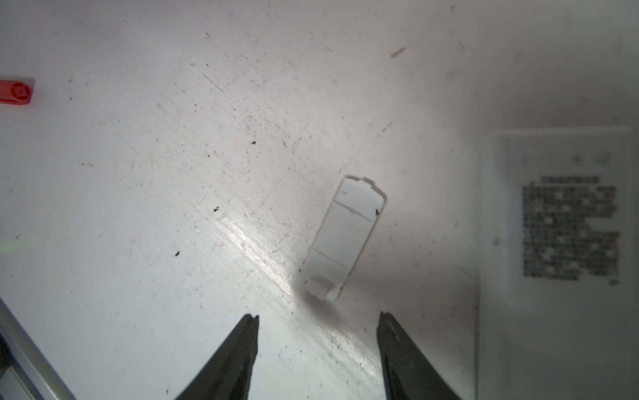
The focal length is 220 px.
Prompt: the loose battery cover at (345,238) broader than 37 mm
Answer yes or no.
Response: No

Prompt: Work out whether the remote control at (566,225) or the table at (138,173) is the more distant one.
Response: The table

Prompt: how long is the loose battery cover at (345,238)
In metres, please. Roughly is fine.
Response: Around 0.07 m

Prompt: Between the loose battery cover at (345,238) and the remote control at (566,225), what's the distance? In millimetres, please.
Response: Around 90 mm

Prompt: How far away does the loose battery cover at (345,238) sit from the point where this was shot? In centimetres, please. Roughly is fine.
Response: Around 12 cm

